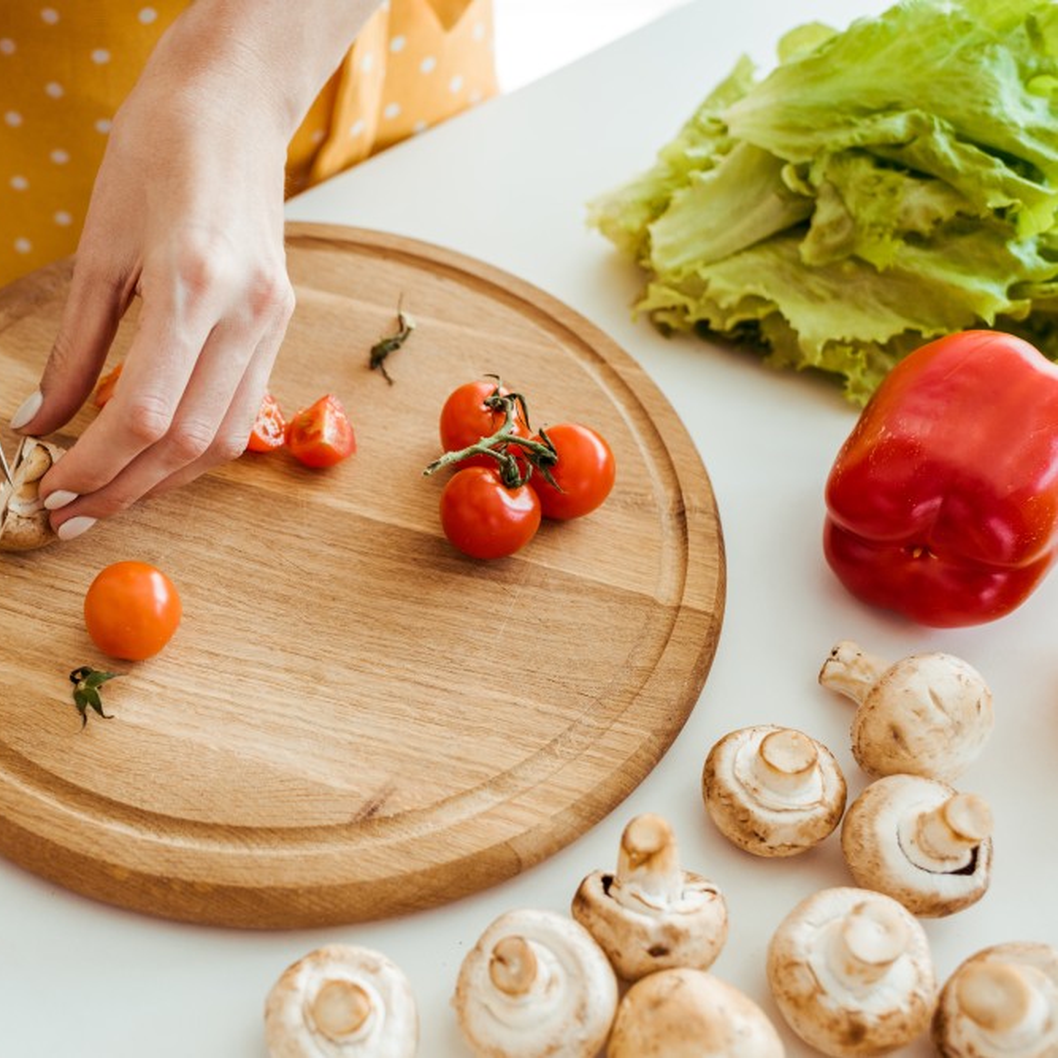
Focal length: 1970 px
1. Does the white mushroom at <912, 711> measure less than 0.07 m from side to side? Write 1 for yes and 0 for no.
1
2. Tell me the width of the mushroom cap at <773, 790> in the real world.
Roughly 0.048 m
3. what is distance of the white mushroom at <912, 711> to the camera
Roughly 0.667 m
